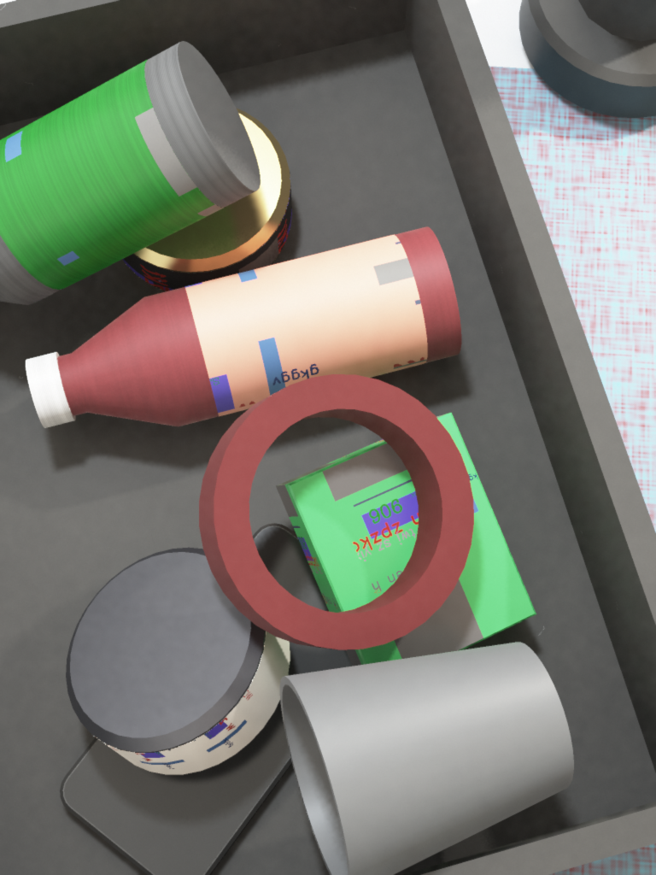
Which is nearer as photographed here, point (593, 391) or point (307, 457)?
point (593, 391)

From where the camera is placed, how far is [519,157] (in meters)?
0.55

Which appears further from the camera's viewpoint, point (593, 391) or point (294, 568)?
point (294, 568)

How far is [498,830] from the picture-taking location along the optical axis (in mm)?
539

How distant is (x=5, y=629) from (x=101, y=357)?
0.12 m

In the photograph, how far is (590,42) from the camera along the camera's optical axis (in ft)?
2.01

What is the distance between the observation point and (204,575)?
1.715 feet

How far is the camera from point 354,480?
52.6 centimetres

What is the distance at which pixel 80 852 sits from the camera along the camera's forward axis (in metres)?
0.54

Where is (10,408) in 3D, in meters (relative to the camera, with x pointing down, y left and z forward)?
(-0.013, 0.141, 0.593)

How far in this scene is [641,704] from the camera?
54.1cm

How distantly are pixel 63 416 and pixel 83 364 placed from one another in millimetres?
24

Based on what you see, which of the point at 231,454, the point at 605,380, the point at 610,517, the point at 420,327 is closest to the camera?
the point at 231,454

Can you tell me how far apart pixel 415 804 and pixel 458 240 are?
0.911 feet

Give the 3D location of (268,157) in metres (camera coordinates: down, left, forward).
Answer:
(-0.124, 0.026, 0.592)

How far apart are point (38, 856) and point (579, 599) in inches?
9.71

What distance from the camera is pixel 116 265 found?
0.61 m
